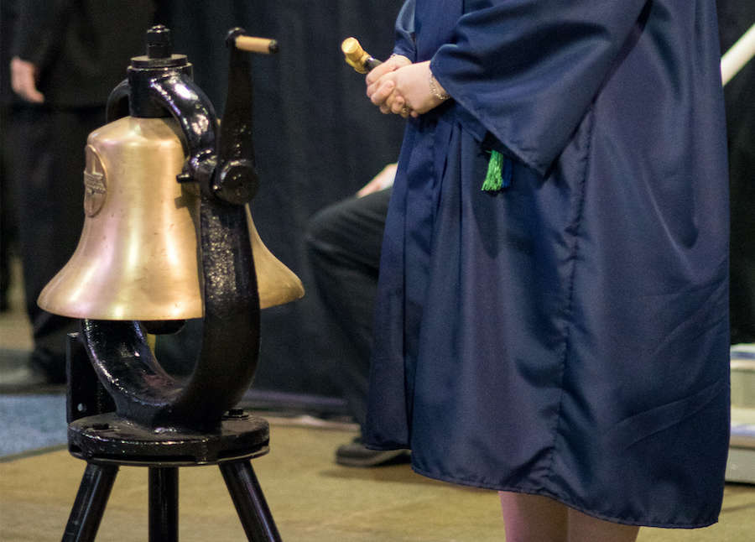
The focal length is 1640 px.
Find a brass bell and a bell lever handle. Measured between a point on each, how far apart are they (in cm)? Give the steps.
Brass bell: at (146, 234), depth: about 200.8 cm
Bell lever handle: at (239, 122), depth: about 192.7 cm
Offset in the image plane: about 17.7 cm
Depth offset = 200.8 - 192.7 = 8.1 cm
Straight-line distance = sqrt(offset in the image plane^2 + depth offset^2) = sqrt(17.7^2 + 8.1^2) = 19.5 cm
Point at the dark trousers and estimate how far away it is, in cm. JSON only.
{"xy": [49, 212], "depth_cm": 429.6}
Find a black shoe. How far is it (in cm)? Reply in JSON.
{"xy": [369, 456], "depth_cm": 347.5}
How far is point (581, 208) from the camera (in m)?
2.225
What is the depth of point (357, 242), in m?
3.443
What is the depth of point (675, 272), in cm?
221.6
